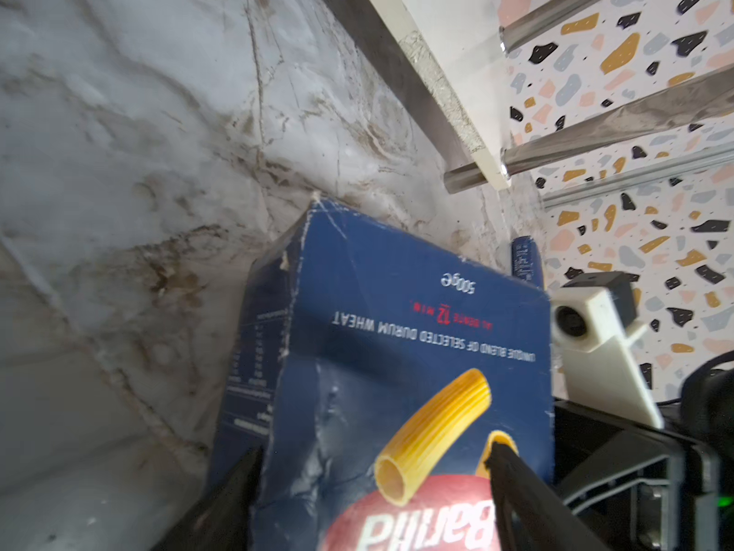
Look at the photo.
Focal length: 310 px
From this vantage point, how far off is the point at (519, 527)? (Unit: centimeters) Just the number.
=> 7.3
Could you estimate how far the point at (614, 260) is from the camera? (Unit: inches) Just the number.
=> 28.5
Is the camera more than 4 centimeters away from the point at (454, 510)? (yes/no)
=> yes
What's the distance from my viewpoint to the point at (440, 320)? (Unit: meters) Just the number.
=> 0.109
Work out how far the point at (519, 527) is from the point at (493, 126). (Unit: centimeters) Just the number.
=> 31.3
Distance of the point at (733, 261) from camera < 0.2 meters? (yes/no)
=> no
